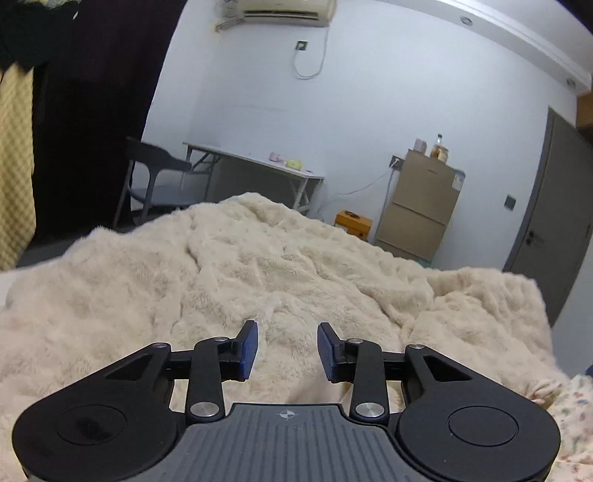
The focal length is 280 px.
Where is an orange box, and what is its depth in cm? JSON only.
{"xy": [355, 225], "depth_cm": 163.1}
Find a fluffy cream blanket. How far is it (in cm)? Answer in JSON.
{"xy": [184, 280], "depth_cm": 51.3}
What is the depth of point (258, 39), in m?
1.749
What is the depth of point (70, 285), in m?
0.394
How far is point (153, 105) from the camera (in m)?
1.610
